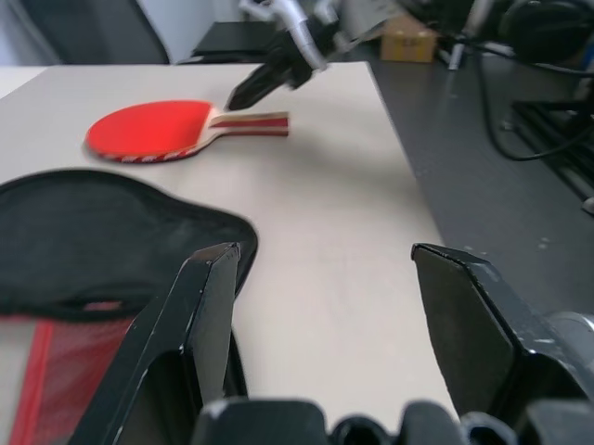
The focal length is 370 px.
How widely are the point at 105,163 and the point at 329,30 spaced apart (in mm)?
284

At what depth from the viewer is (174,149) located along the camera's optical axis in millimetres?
421

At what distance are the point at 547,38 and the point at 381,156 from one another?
17.7 cm

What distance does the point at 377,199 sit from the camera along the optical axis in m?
0.35

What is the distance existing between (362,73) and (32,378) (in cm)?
58.4

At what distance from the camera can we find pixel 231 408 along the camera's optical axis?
53mm

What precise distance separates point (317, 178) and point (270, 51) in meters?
0.15

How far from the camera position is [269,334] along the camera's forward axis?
0.24 metres

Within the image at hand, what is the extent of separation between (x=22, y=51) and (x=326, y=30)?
0.87m

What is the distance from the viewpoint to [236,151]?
16.76 inches

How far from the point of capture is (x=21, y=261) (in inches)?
11.41

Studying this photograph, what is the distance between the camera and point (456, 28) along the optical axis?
1.057 feet

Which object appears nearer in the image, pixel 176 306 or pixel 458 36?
pixel 176 306

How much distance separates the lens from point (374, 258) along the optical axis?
0.30 metres

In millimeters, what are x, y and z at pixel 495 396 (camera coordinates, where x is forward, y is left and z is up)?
(64, -36, -30)

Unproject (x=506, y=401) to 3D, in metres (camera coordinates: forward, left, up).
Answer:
(0.063, -0.037, -0.031)

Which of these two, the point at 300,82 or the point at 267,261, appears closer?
the point at 267,261

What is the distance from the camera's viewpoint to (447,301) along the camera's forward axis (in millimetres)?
83

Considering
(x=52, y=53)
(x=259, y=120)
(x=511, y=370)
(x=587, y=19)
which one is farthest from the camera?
(x=52, y=53)

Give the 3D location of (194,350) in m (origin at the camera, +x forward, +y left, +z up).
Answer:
(0.061, 0.017, -0.021)

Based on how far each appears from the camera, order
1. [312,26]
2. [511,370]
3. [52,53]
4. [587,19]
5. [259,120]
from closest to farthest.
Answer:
[511,370], [587,19], [312,26], [259,120], [52,53]
